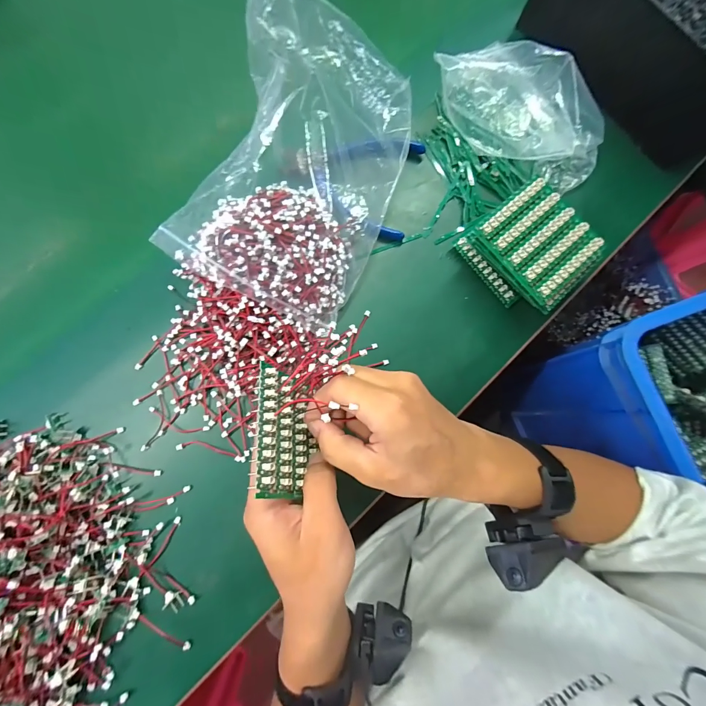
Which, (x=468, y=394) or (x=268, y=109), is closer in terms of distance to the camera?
(x=268, y=109)

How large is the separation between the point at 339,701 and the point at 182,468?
8.09 inches

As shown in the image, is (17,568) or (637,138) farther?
(637,138)

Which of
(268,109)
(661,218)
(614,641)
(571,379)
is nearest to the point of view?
(614,641)

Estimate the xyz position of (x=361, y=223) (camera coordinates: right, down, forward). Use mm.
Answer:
(8, -124, 328)

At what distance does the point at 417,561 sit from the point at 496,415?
0.238m

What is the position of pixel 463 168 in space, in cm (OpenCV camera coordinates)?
(11.3, -18.7, 34.9)

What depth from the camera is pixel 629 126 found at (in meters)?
0.358

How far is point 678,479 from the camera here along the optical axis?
287 mm

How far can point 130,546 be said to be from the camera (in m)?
0.280

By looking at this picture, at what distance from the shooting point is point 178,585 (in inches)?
11.04

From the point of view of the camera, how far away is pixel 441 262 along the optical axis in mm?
339

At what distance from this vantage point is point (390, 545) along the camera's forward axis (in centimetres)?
39.7

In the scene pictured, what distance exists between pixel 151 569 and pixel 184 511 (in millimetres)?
49

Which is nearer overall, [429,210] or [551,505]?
[551,505]

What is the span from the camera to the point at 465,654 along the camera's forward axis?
25.1cm

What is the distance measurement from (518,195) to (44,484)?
461mm

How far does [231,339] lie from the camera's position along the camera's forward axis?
29.1 cm

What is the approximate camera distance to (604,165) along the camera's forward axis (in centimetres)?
35.6

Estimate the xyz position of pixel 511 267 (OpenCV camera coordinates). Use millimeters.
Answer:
(136, -73, 295)

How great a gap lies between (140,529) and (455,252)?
0.374m

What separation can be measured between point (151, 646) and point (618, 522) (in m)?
0.389

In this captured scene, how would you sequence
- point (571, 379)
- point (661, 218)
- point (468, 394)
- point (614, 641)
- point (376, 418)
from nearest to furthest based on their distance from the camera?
point (376, 418) → point (614, 641) → point (468, 394) → point (571, 379) → point (661, 218)
